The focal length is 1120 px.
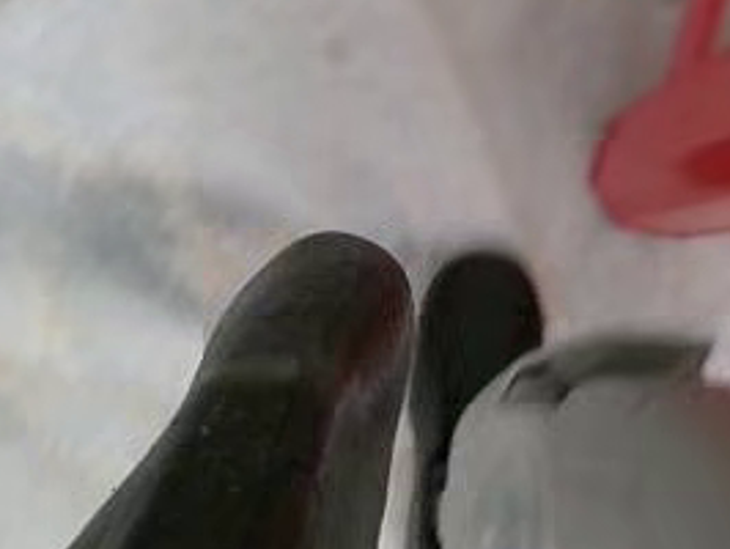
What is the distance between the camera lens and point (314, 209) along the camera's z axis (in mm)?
634

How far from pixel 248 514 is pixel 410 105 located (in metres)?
0.57

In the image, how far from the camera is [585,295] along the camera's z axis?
628mm

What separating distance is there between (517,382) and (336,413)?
300mm

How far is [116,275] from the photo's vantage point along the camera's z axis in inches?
25.28

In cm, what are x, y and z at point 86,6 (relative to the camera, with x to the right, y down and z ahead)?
(-14.7, -14.3, 63.4)

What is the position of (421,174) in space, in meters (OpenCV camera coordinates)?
(0.032, -0.055, 0.629)

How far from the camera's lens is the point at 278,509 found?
6.6cm

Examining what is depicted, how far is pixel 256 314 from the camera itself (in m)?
0.09

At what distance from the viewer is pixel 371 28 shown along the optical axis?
24.66 inches

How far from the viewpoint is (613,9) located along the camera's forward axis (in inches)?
24.37

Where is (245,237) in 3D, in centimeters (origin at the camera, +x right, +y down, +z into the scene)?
(-6.4, -2.0, 63.7)

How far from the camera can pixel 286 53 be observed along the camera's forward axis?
2.066 feet

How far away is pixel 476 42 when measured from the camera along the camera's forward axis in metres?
0.62

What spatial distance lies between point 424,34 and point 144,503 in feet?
1.90
